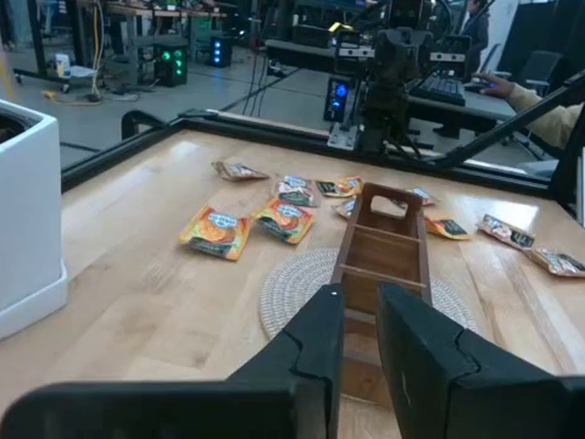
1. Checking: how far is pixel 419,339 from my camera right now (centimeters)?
7.0 centimeters.
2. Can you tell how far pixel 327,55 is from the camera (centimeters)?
112.5 centimeters.
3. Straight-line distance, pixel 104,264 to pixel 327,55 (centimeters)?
94.5 centimeters.
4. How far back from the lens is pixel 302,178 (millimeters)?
622 millimeters.
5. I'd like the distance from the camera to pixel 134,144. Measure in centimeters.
61.8 centimeters.
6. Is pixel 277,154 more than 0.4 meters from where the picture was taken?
Yes.
